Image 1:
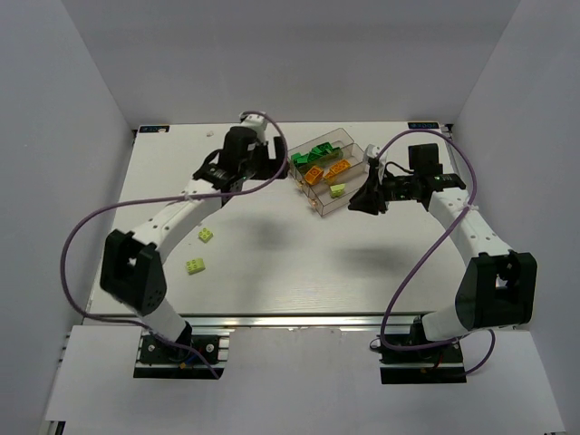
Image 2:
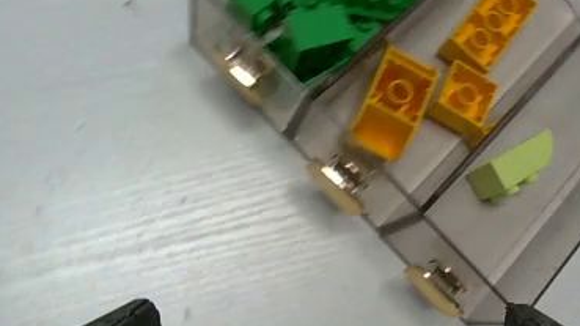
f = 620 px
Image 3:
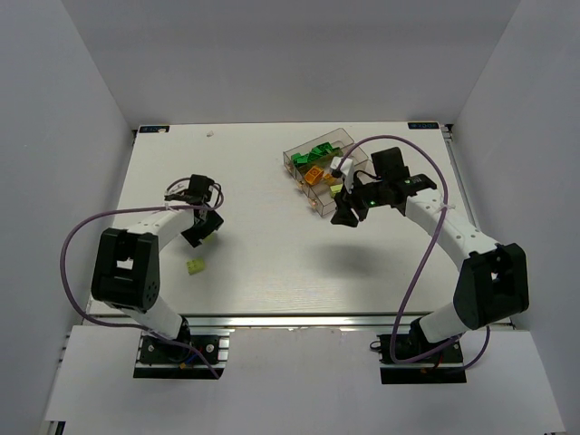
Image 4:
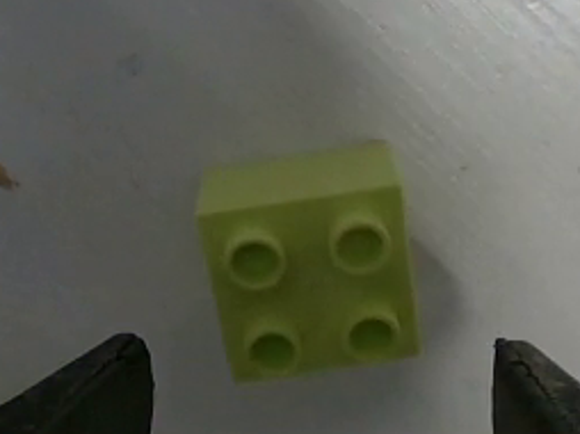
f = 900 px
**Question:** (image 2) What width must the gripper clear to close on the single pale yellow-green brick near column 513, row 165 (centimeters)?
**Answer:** 2.2

